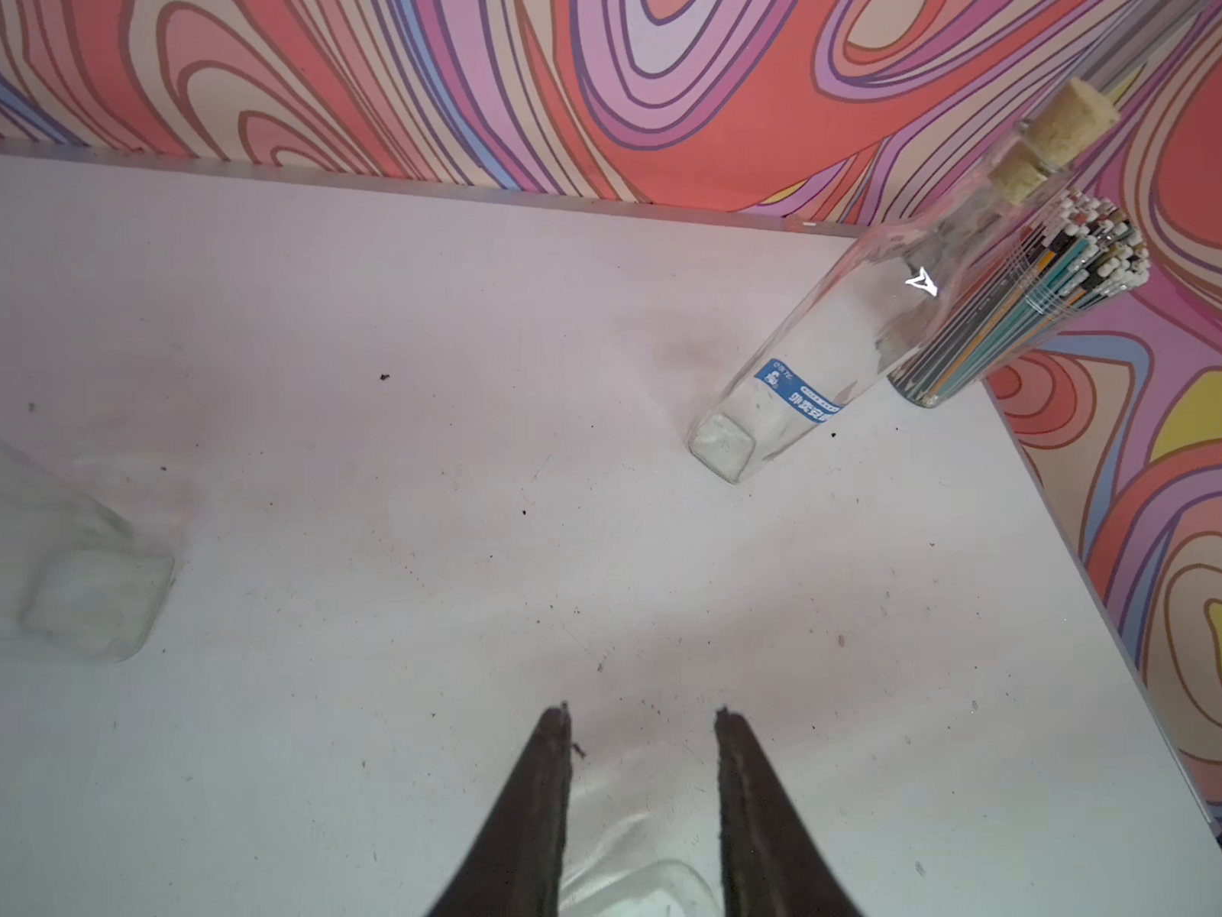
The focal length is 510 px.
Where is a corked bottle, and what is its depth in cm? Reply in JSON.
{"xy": [845, 341], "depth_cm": 26.9}
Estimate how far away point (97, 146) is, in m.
0.347
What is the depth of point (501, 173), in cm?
45.1
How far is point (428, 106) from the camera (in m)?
0.389
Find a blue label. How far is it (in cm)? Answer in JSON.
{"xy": [795, 391], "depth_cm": 30.1}
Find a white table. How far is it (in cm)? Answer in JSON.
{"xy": [375, 334], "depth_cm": 34.8}
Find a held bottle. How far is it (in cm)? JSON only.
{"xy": [638, 884], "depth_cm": 27.0}
